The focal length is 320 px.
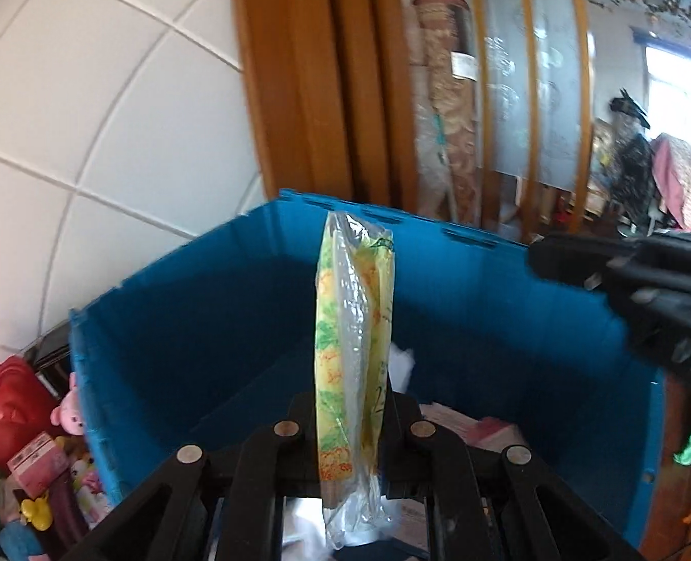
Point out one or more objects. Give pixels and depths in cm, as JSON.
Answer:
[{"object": "open blue crate", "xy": [173, 341], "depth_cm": 39.5}]

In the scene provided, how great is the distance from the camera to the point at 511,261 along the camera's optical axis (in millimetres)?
285

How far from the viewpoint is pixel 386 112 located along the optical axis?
0.629 m

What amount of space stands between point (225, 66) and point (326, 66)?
21.8 cm

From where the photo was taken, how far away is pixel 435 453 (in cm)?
6.6

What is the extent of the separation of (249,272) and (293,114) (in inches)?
12.87

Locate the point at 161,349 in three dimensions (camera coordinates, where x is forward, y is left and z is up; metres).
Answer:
(0.382, 0.261, -0.097)

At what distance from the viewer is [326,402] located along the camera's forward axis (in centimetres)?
7.3

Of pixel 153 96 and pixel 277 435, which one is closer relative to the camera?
pixel 277 435

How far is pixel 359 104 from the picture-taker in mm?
593

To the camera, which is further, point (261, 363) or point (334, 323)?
point (261, 363)

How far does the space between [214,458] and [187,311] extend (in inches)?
15.20

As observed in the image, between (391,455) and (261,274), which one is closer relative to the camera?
(391,455)

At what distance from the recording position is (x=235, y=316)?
0.470m

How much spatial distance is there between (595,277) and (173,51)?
0.732 metres

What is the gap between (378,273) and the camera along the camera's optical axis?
0.085m

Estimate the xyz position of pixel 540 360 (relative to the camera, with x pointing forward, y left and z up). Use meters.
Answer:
(0.299, -0.222, -0.091)

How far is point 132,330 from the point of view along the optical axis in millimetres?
343
